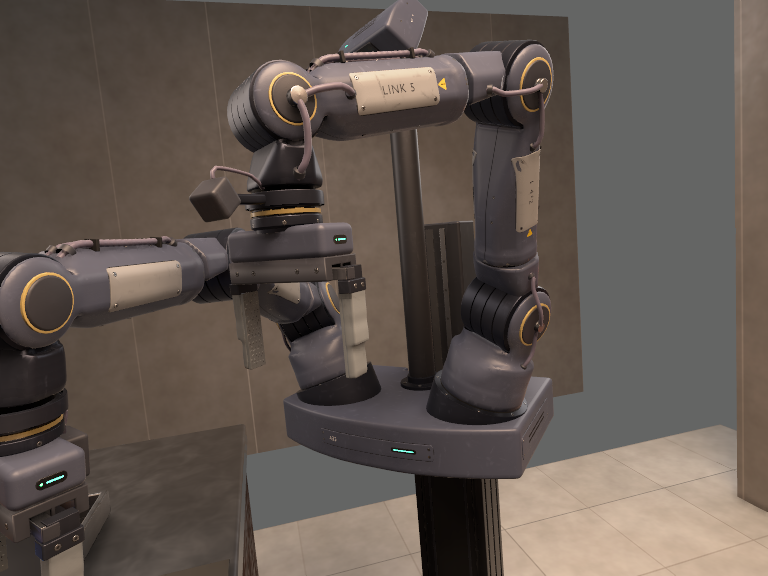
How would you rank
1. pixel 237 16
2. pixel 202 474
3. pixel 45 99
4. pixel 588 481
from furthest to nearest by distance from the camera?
pixel 237 16, pixel 45 99, pixel 588 481, pixel 202 474

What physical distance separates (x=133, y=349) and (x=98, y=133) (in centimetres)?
122.5

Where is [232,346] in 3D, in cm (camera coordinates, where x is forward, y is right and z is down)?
(291.5, -92.5, 35.7)

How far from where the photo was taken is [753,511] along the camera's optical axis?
202.0 centimetres

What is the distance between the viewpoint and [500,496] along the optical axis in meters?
2.293

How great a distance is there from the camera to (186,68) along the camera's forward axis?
2.727 metres

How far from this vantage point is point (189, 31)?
2.716 m

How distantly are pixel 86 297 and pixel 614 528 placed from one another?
2240 mm

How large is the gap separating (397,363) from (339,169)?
132.1cm

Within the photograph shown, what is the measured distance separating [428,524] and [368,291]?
2.093m

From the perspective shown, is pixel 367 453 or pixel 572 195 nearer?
pixel 367 453

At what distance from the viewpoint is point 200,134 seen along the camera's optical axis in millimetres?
2774

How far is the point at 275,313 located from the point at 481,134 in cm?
41.8

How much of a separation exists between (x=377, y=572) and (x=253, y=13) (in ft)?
9.725

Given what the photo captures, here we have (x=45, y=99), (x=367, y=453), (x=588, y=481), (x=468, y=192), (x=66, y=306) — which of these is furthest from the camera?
(x=468, y=192)

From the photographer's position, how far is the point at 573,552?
1862 millimetres

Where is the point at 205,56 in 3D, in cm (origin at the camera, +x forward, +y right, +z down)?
(274.8, -102.8, -133.3)

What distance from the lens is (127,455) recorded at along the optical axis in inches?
38.52

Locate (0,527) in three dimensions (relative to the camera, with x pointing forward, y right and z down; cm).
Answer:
(31.5, -25.3, 15.8)

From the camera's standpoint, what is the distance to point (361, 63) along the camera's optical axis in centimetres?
44.8

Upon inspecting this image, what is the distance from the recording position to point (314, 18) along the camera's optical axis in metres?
2.888
